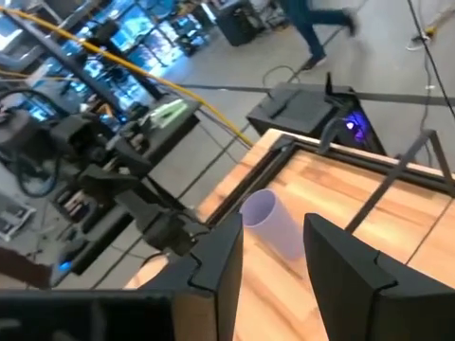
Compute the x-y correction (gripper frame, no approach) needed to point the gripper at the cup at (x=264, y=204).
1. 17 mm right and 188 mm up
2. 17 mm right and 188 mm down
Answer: 2
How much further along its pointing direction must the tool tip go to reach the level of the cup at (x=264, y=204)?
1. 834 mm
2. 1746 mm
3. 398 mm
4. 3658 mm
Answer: 3
